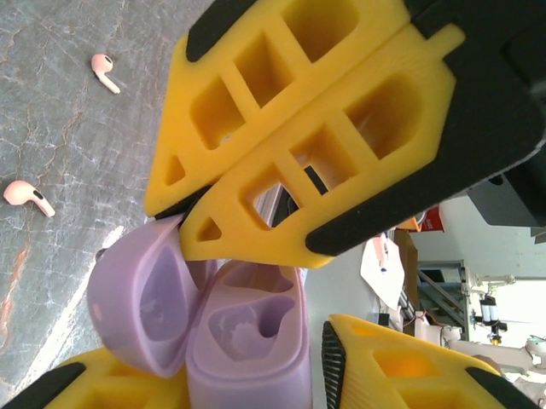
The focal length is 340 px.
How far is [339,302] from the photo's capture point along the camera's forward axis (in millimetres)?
645

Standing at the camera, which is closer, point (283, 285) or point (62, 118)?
point (283, 285)

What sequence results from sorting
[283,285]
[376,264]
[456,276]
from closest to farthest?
1. [283,285]
2. [376,264]
3. [456,276]

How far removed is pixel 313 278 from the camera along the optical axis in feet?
1.85

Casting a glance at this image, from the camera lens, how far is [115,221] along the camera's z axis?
0.914ft

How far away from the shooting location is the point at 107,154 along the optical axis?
0.916 feet

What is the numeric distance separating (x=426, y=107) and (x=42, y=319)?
0.27 m

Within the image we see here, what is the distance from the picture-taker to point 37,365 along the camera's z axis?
22.1cm

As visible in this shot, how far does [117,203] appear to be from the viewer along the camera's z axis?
282 millimetres

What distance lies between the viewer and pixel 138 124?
0.31 metres

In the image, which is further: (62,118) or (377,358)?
(62,118)

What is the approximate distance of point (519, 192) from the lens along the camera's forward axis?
0.08 m

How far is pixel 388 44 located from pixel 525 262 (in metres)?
3.78

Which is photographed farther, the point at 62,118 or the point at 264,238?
the point at 62,118

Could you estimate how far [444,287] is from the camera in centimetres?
316.0

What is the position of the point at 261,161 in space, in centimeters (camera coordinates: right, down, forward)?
(-0.1, -0.8, 6.1)

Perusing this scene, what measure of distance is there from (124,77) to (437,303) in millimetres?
3565

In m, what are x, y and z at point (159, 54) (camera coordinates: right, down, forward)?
(-0.110, -0.153, 0.338)

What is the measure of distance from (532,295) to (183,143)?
148.97 inches

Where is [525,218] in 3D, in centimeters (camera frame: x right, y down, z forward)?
(6.7, 0.3, 8.6)

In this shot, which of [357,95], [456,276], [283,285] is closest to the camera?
[357,95]

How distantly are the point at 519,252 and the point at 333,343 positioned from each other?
147.86 inches

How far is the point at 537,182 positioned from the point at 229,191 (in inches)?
2.93
